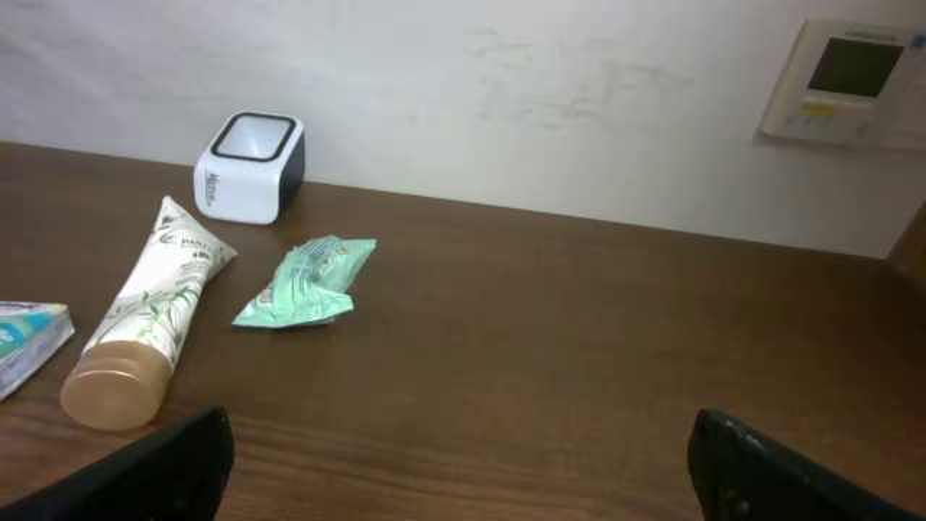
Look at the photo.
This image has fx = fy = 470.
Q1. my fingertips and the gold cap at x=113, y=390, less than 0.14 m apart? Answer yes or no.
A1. no

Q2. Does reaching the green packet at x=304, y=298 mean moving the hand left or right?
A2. left

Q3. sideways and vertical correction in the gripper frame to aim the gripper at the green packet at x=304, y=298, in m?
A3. left by 0.117 m, then down by 0.101 m

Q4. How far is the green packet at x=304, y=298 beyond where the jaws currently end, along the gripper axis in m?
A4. 0.233 m

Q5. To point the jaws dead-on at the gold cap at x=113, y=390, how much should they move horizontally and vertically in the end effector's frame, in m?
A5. left by 0.198 m, then down by 0.108 m

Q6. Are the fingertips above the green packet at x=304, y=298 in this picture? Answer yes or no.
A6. no

